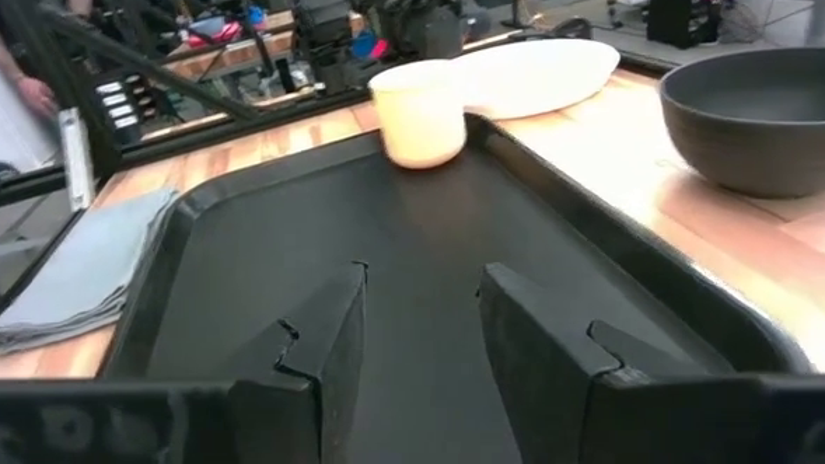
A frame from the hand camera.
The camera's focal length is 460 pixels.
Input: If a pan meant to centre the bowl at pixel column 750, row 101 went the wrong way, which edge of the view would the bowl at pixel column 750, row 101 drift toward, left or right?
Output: right
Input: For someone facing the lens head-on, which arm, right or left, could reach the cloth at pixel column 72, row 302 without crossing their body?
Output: right
